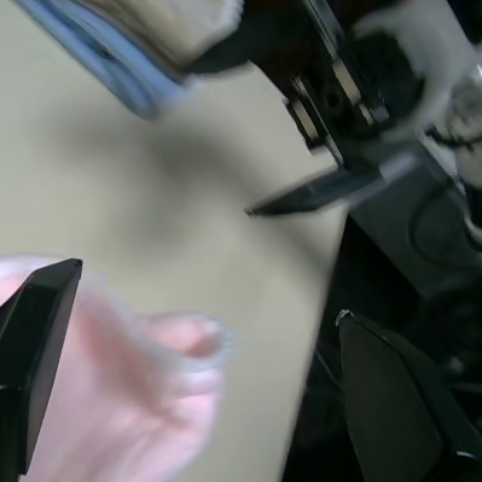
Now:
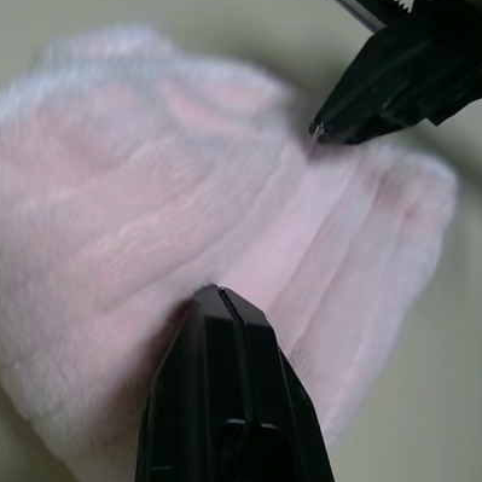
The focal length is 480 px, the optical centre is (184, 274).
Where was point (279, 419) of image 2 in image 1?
on the gripper
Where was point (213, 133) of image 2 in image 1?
hidden
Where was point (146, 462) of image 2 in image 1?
on the gripper
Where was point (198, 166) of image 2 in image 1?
hidden
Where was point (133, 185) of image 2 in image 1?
out of view
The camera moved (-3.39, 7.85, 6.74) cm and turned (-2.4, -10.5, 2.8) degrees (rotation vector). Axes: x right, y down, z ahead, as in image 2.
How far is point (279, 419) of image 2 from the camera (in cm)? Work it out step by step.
In image 1: it moves with the camera, so can't triangulate
Estimated depth ~ 8.6 cm
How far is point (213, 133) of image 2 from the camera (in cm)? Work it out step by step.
In image 1: hidden, so can't triangulate
Estimated depth ~ 16.1 cm
